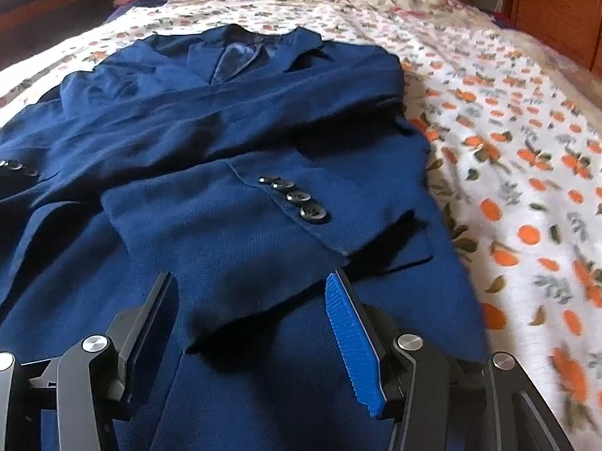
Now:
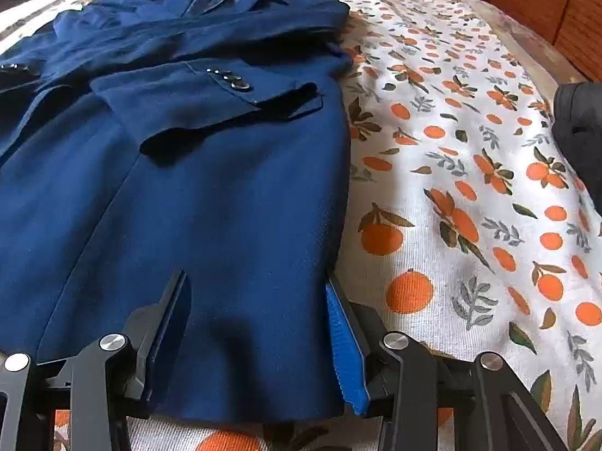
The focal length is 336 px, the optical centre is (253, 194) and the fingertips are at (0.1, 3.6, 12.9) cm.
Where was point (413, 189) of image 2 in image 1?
[536, 360]
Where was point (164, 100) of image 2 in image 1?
[212, 252]
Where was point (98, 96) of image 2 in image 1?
[112, 225]
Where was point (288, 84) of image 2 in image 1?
[381, 212]
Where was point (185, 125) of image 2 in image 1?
[252, 308]
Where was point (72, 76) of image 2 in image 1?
[78, 186]
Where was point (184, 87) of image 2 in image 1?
[234, 218]
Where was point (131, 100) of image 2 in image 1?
[160, 250]
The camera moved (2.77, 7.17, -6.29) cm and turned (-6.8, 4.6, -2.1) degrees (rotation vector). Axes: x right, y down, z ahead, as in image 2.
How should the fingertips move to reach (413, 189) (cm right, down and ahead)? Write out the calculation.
Match in image 1: (536, 360)
Lens distortion: too large to triangulate
Depth ~ 18.0 cm
Right of the camera ~ 9.3 cm
Down from the camera ~ -0.3 cm
From the fingertips = (right, down, depth) - fingertips = (9.3, -0.3, 18.0) - (0.1, 3.6, 12.9) = (9.2, -3.9, 5.1) cm
Would the fingertips close on that exact spot? no
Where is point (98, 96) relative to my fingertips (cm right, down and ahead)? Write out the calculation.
Match in image 1: (112, 225)
Lens distortion: too large to triangulate
Depth ~ 24.1 cm
Right of the camera ~ -12.5 cm
Down from the camera ~ -7.9 cm
From the fingertips = (right, down, depth) - fingertips = (-12.5, -7.9, 24.1) - (0.1, 3.6, 12.9) = (-12.6, -11.5, 11.2) cm
Would the fingertips close on that exact spot? no
